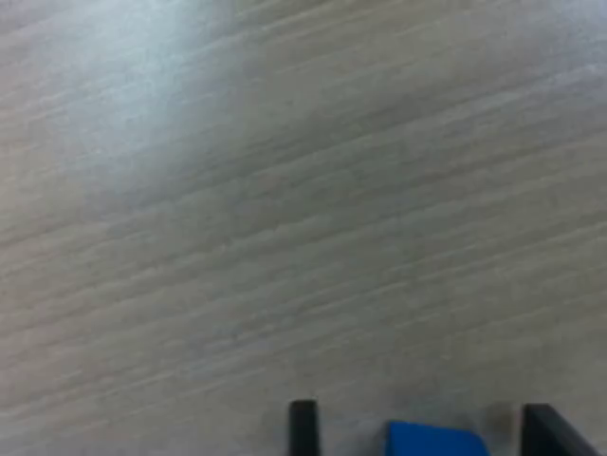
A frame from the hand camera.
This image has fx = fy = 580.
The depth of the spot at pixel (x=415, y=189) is sixteen centimetres.
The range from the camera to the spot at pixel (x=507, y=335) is seventeen centimetres.
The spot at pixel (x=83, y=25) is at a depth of sixteen centimetres.
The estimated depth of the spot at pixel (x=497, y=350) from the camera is seventeen centimetres.
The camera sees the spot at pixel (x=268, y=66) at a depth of sixteen centimetres.
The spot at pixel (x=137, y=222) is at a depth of seventeen centimetres.
